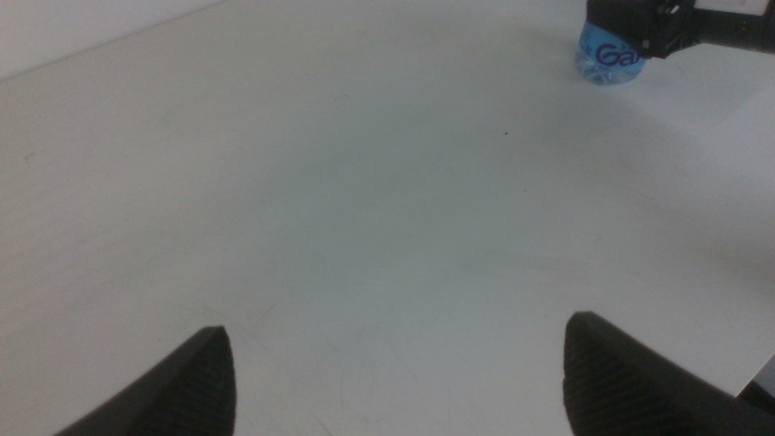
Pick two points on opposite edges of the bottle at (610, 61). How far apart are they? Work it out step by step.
Actual span ≈ 5.8 cm
Endpoints: (579, 47), (637, 74)
Apparent span = √((637 - 579)² + (74 - 47)²) = 64 px
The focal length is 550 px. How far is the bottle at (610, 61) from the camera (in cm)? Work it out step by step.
Depth = focal length × actual span / apparent span = 550 × 5.8 / 64 = 49.8 cm
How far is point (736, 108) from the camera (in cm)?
51.0
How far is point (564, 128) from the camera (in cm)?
49.3
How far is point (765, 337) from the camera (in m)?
0.366
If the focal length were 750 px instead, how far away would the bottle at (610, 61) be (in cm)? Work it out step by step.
Depth = focal length × actual span / apparent span = 750 × 5.8 / 64 = 68.0 cm
